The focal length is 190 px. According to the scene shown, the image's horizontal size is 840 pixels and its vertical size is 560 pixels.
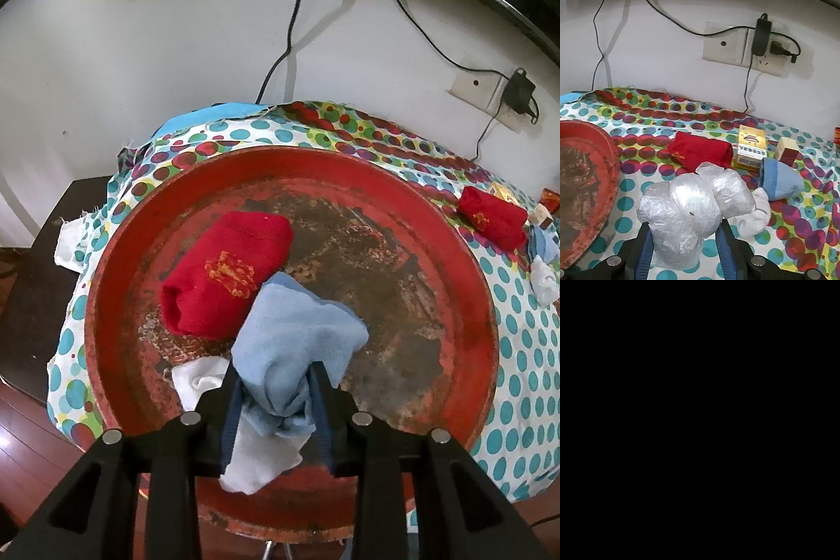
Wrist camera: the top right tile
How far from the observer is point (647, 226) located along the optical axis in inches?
3.93

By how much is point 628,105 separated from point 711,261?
381mm

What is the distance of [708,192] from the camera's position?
0.108 metres

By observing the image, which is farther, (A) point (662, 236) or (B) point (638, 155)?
(B) point (638, 155)

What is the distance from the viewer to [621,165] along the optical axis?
301 mm

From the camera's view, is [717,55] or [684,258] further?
[717,55]

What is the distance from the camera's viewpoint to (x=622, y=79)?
46.1 cm

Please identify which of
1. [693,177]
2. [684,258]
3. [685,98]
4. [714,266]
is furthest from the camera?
[685,98]

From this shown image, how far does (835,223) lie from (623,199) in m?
0.347

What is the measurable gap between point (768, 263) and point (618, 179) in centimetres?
21.6

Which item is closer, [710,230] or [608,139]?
[710,230]

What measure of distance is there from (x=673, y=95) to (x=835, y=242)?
453 millimetres

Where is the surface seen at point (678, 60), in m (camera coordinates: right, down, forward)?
(-0.045, -0.181, 0.409)

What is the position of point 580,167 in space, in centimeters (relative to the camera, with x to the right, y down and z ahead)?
(-20.5, 4.0, 28.7)

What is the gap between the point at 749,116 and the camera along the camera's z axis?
444 mm

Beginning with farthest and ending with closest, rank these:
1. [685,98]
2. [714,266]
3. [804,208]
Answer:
[685,98], [804,208], [714,266]

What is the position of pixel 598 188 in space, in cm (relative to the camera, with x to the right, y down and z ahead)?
(-15.4, 7.0, 25.9)

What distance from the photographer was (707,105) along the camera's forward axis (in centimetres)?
44.6

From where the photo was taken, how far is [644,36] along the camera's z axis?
38.4cm

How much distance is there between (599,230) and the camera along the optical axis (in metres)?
0.178

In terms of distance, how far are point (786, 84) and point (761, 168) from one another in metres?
0.215

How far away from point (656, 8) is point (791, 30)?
274 mm

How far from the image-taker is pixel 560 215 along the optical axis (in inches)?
8.39
